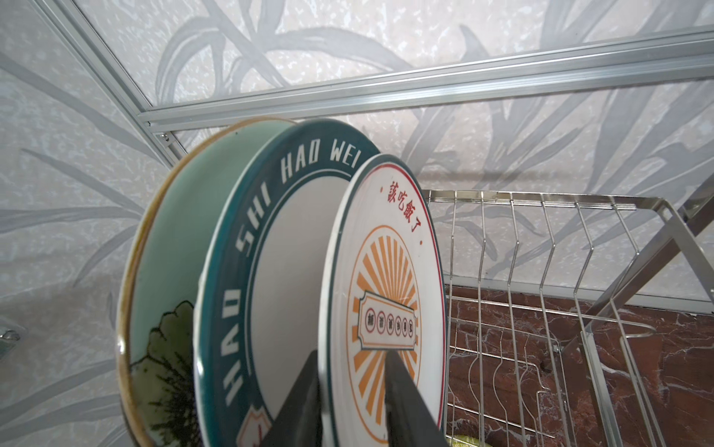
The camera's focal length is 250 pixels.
In camera coordinates, point (396,84) has a depth of 297 mm.
The pale green plate at (174,239) is at a depth of 103 mm.
Of the green-rimmed plate at (231,278) and point (84,210), the lower depth value goes to the green-rimmed plate at (231,278).
The sunburst plate at (386,271) lies at roughly 139 mm from the camera.
The z-distance from the camera to point (493,326) is 461 mm.
In this image, the depth of point (592,352) is roughly 285 mm.
Relative to the camera, point (563,249) sits at a depth of 441 mm.
